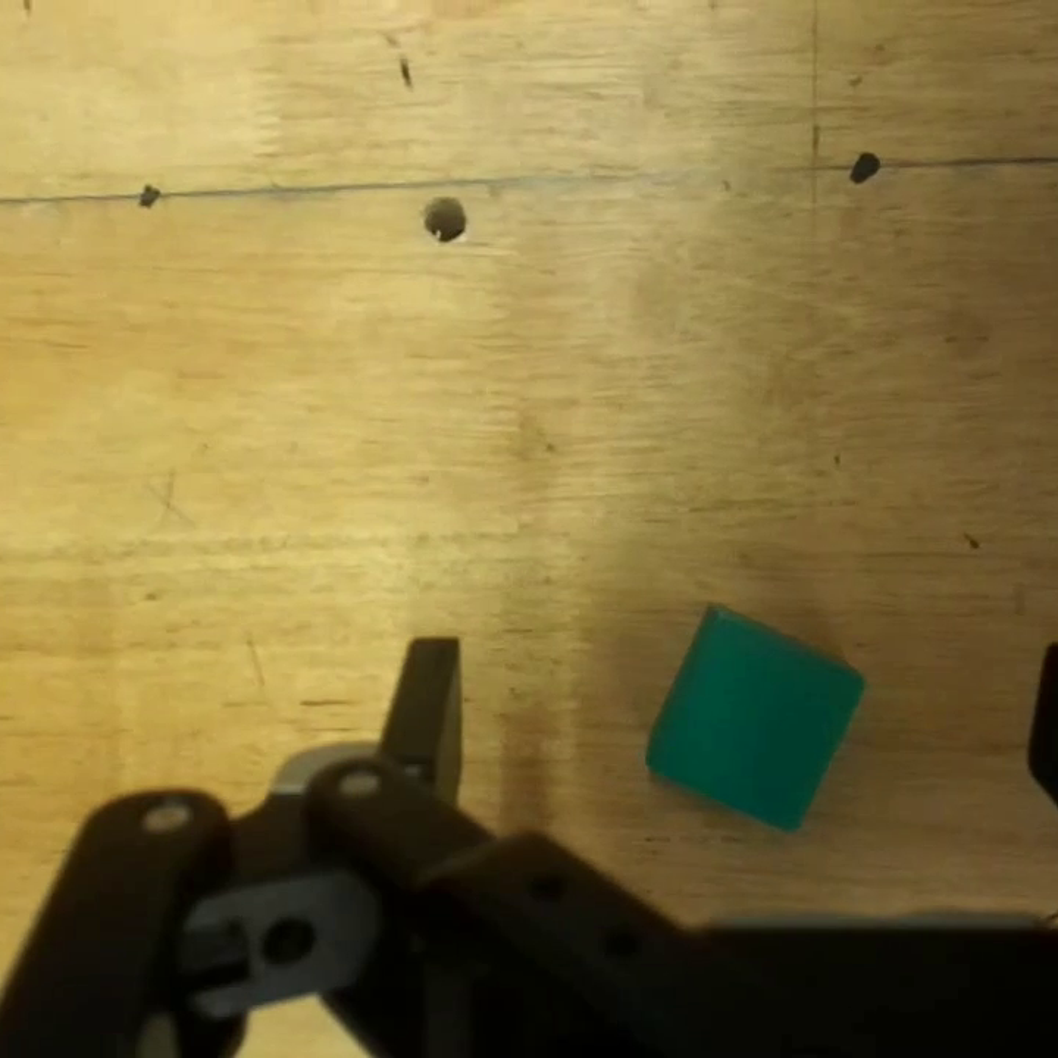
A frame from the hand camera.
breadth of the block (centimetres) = 3.3
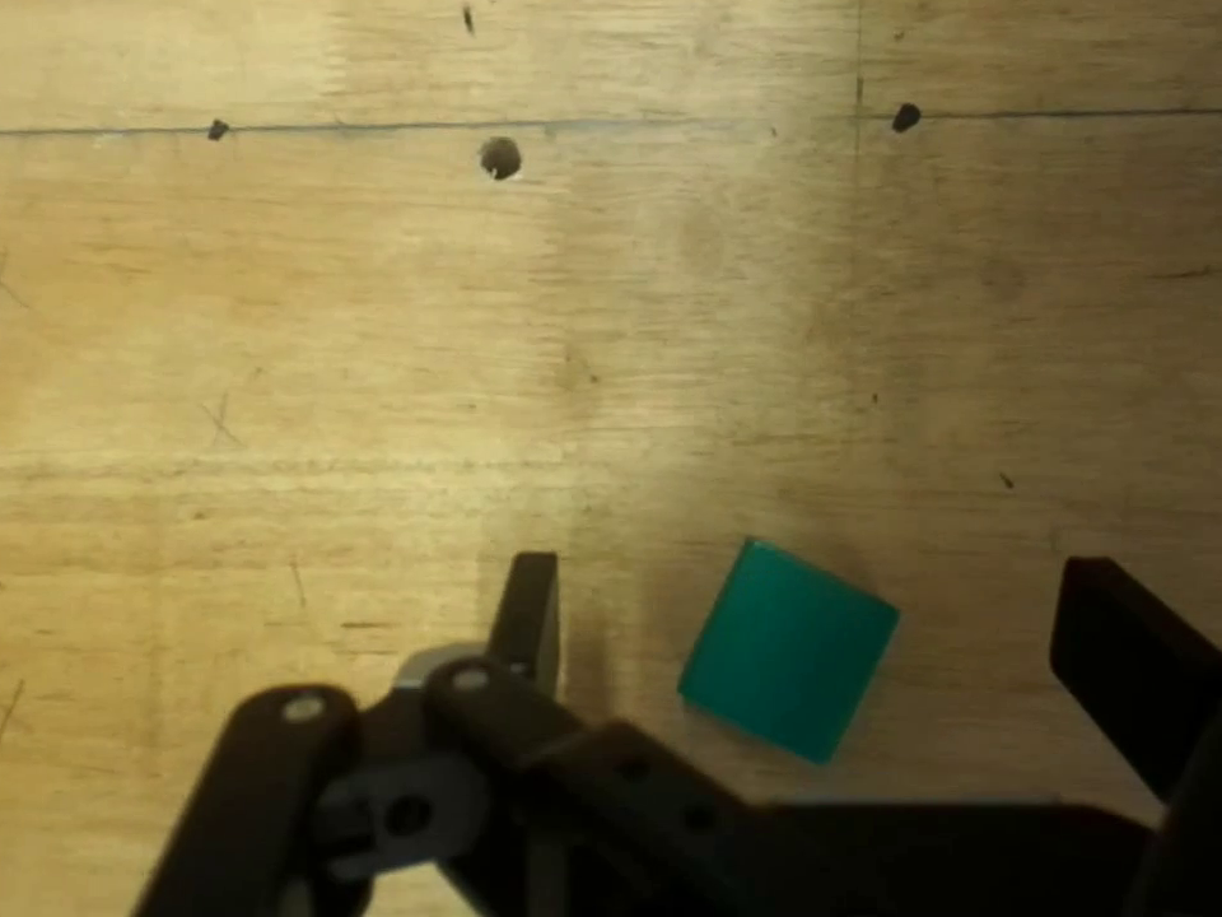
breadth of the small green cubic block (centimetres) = 3.3
